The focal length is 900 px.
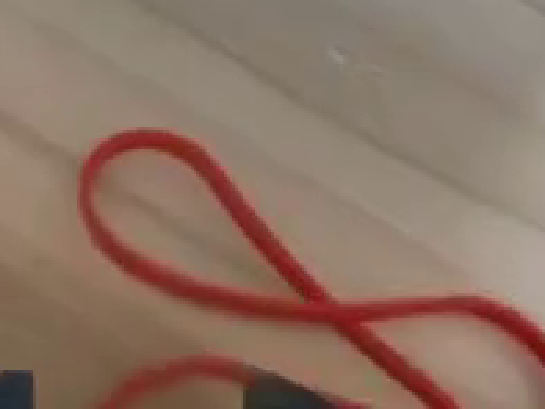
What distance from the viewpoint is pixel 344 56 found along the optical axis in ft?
0.585

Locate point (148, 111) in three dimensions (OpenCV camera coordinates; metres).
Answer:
(-0.022, -0.016, 0.156)

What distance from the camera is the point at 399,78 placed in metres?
0.180

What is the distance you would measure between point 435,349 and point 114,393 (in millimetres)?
53

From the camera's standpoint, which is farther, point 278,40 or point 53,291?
point 278,40

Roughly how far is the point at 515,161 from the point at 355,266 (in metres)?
0.043

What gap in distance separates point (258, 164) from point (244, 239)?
16 millimetres

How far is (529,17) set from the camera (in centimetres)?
20.1

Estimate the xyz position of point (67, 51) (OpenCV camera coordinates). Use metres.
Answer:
(-0.036, -0.027, 0.157)

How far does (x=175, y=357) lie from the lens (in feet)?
0.436

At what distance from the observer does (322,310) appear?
0.472 feet

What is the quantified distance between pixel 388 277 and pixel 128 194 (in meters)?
0.045

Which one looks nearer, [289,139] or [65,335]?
[65,335]

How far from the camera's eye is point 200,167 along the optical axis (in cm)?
15.2

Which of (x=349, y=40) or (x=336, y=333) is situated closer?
(x=336, y=333)

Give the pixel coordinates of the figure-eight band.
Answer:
[330, 310]

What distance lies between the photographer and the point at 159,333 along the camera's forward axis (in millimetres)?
134

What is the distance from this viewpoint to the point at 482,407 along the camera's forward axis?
14.7cm
